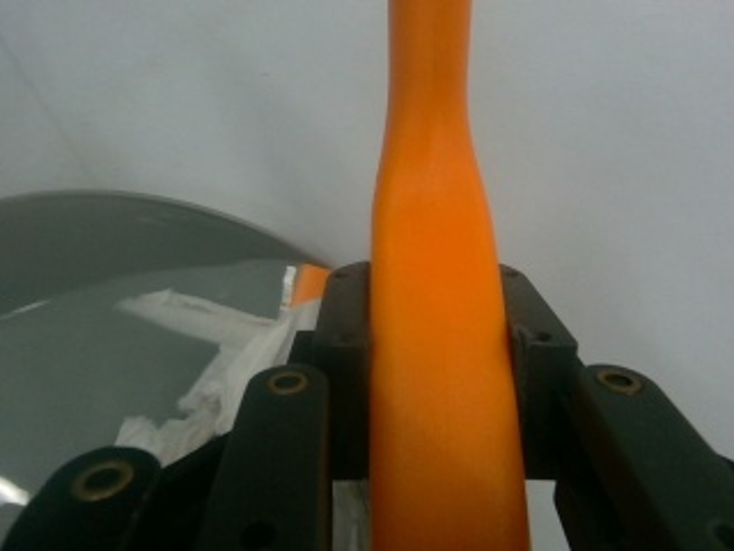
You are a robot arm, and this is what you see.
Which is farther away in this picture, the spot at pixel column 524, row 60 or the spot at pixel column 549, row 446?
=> The spot at pixel column 524, row 60
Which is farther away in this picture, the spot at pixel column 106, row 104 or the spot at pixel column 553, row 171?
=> The spot at pixel column 106, row 104
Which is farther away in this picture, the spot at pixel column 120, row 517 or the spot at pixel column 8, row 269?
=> The spot at pixel column 8, row 269
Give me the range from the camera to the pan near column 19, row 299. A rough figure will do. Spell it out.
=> One hundred seventy-two millimetres
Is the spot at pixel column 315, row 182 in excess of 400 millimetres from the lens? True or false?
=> False
